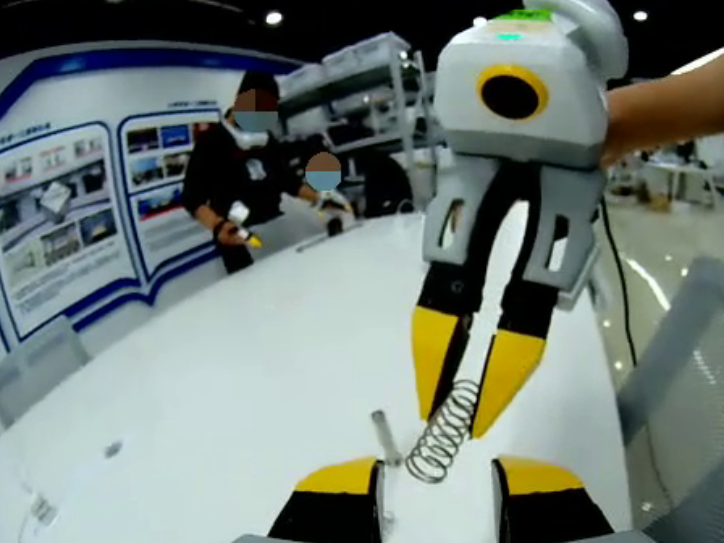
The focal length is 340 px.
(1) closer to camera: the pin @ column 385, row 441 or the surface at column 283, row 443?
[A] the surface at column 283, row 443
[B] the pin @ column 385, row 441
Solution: [B]
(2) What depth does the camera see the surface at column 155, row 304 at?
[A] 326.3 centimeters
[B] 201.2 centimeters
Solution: [B]
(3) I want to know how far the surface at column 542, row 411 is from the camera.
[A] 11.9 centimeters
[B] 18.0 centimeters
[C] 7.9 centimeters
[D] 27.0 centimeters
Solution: [D]
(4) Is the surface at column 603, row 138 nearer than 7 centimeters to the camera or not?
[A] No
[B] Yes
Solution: [A]
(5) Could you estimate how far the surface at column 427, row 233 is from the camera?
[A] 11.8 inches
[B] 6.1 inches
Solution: [B]
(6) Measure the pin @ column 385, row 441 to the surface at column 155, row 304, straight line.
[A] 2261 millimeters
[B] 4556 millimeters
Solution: [A]
